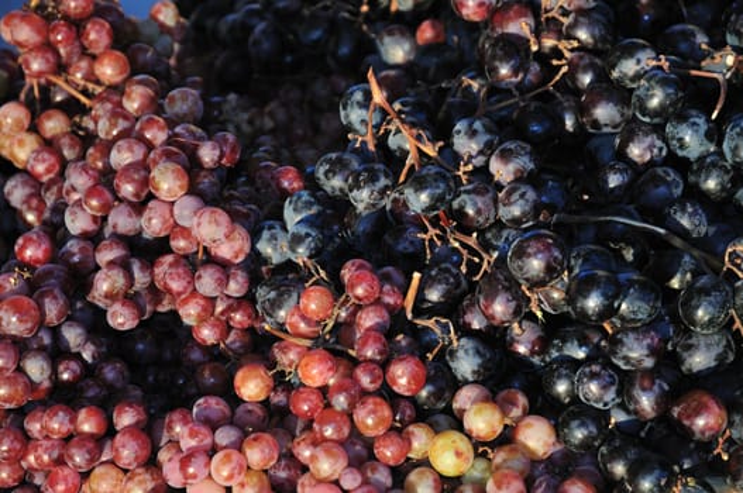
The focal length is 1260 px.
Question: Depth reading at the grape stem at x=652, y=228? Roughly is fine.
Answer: 42 centimetres

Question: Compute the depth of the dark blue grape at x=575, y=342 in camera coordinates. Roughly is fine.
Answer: 43 centimetres

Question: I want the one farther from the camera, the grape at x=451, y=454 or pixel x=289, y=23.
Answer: Pixel x=289, y=23

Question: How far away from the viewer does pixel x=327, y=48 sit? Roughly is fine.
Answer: 55 centimetres

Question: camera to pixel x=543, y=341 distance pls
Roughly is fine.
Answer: 43 centimetres

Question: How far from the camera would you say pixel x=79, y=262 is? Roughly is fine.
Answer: 45 centimetres

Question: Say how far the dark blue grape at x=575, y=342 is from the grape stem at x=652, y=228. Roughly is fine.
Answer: 5 centimetres

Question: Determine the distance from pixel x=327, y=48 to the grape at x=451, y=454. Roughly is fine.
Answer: 21 centimetres

